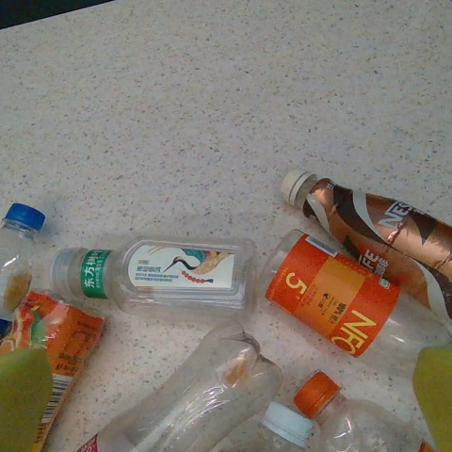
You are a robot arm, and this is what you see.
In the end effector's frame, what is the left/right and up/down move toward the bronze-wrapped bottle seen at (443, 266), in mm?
Move 140 millimeters to the right and 55 millimeters down.
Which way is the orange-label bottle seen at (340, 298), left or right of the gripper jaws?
Right!
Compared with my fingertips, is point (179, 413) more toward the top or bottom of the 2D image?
Point (179, 413) is closer to the bottom edge than the fingertips.
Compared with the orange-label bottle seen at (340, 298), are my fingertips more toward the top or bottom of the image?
The fingertips are closer to the bottom edge than the orange-label bottle seen at (340, 298).
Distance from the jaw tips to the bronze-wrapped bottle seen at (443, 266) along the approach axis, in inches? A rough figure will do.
I'd say 5 inches.
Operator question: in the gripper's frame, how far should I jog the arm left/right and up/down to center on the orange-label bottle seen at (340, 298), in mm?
The in-plane displacement from the gripper axis to the orange-label bottle seen at (340, 298) amounts to 73 millimeters to the right and 75 millimeters down.
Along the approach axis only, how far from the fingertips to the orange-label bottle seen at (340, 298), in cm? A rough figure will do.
13 centimeters from the fingertips.
